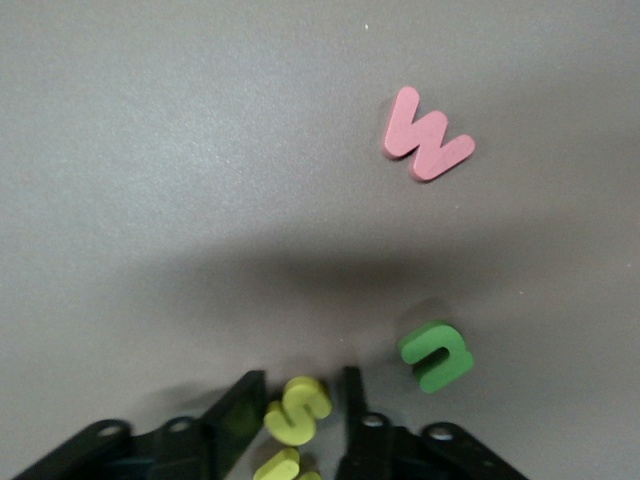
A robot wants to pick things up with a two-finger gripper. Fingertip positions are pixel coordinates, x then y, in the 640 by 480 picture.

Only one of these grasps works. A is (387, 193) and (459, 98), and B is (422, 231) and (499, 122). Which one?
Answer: A

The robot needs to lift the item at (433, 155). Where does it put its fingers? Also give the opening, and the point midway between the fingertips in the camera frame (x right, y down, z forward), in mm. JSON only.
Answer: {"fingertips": [[382, 190], [454, 93]], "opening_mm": 46, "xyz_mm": [36, -39, 147]}

